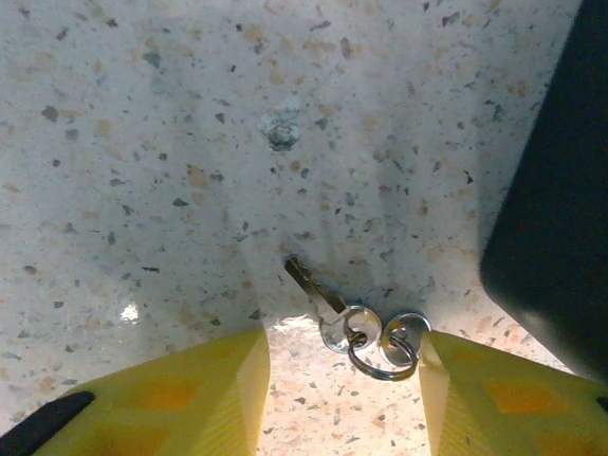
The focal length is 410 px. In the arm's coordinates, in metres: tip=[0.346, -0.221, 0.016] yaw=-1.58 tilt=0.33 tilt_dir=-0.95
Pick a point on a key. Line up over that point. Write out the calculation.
Key: at (310, 284)
Where the gripper would land: (339, 342)
Gap right in the picture ≈ -0.007 m
Gap up in the picture ≈ 0.017 m
Picture right, in the arm's axes = (cos(yaw), sin(yaw)) = (cos(-1.58), sin(-1.58)) = (-0.009, -1.000)
Picture up, in the arm's axes = (-sin(yaw), cos(yaw)) = (1.000, -0.009)
Move = gap right × picture right + gap up × picture up = -0.007 × (-0.009, -1.000) + 0.017 × (1.000, -0.009) = (0.017, 0.007) m
New position = tip + move = (0.346, -0.221) + (0.017, 0.007) = (0.363, -0.214) m
Length of the move = √(0.017² + 0.007²) = 0.018 m
Lined up to begin with (within 0.02 m)? 0.018 < 0.02, so yes
